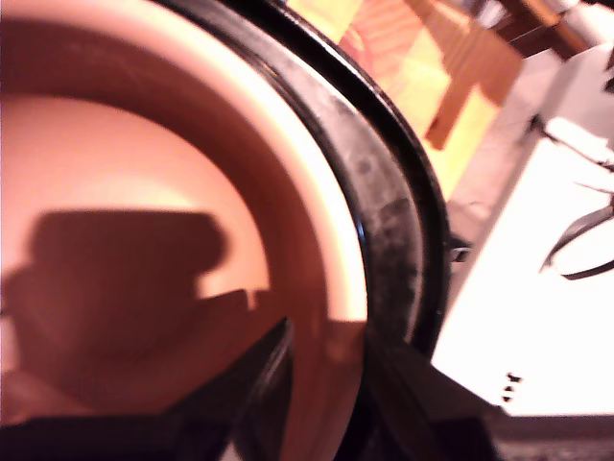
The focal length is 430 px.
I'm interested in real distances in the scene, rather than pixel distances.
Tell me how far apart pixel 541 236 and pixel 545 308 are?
54 millimetres

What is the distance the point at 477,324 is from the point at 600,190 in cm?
14.1

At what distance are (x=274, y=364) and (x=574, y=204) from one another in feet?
1.004

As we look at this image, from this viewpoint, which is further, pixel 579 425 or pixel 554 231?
pixel 554 231

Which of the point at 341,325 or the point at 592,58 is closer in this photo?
the point at 341,325

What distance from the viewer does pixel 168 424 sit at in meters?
0.058

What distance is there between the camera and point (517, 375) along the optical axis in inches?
12.63

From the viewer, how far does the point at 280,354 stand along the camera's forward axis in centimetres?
10.8

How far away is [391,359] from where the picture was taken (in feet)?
0.330

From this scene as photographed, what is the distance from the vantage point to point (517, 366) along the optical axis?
321mm

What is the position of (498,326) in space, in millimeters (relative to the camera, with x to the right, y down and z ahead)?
(136, 70, 315)

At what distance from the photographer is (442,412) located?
0.253 feet

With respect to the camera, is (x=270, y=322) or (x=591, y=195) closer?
(x=270, y=322)

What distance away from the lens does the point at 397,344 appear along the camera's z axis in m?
0.108

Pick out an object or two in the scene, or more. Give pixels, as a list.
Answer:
- pot (331, 216)

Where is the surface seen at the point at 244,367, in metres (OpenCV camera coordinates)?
(-0.015, 0.031, 0.099)

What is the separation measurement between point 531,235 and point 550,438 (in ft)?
0.971

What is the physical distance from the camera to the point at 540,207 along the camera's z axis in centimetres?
31.8
